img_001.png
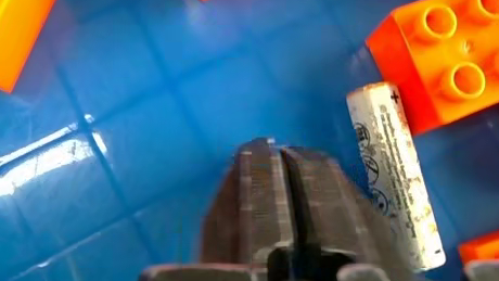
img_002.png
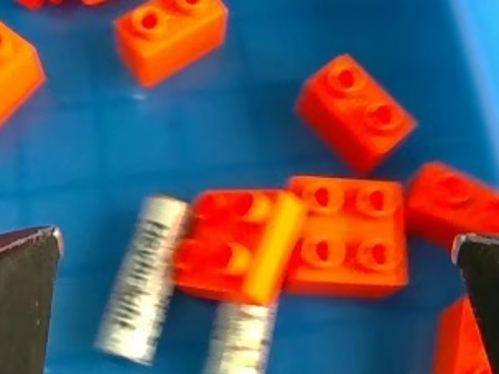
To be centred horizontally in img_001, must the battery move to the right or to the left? left
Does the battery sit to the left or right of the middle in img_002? left
